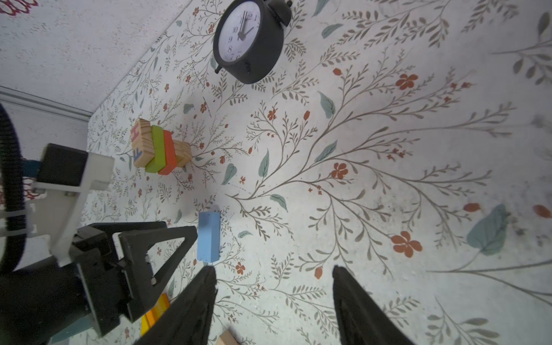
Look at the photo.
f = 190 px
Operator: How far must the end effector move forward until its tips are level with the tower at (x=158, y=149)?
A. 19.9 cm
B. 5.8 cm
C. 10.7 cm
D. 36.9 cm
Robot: A
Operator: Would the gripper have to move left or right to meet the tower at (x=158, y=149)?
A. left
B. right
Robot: A
